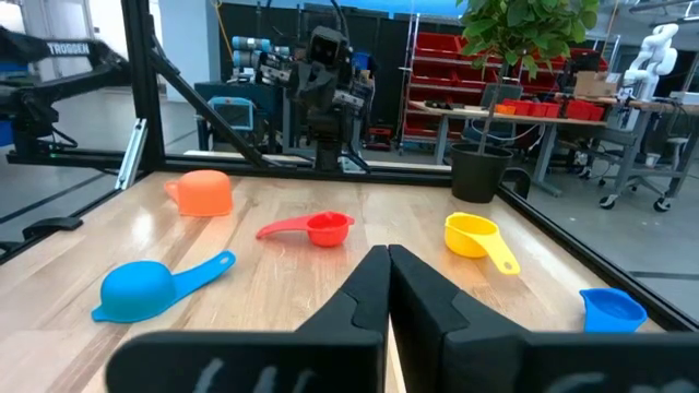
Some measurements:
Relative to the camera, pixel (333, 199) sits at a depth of 0.64 m.
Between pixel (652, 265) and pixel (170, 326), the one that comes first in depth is pixel (170, 326).
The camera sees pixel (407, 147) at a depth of 4.31 m.
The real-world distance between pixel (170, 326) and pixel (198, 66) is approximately 4.84 m.
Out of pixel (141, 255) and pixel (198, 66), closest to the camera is pixel (141, 255).
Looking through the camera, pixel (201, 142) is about 2.67 m away.
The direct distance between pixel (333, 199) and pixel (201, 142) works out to 2.35 m.
